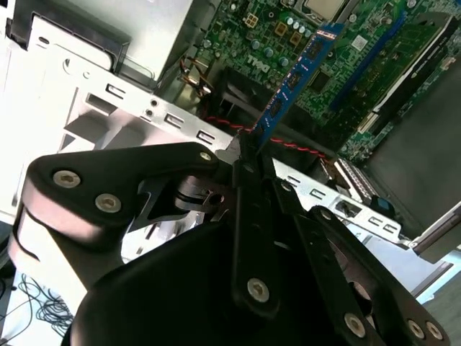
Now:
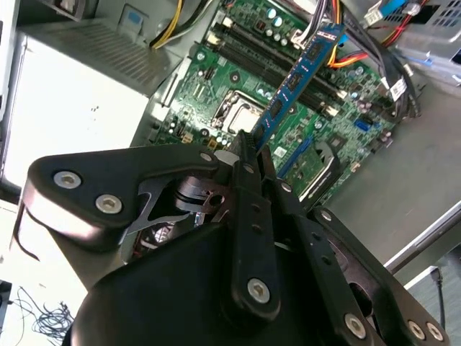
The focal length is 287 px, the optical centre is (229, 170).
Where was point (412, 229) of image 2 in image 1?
out of view
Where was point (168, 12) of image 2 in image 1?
out of view
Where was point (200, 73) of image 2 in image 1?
out of view
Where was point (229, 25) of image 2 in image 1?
out of view
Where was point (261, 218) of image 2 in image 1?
on the gripper
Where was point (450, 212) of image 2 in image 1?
out of view
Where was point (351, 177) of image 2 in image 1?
[439, 80]
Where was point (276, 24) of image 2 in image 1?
out of view
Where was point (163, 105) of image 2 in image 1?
out of view
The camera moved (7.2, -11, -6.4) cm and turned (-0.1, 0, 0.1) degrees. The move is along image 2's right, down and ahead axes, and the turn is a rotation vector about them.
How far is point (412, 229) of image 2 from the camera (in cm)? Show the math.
Same point in image 1: out of view, so can't triangulate
Depth: about 26.6 cm
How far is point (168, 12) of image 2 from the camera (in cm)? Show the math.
Same point in image 1: out of view, so can't triangulate
Depth: about 29.1 cm
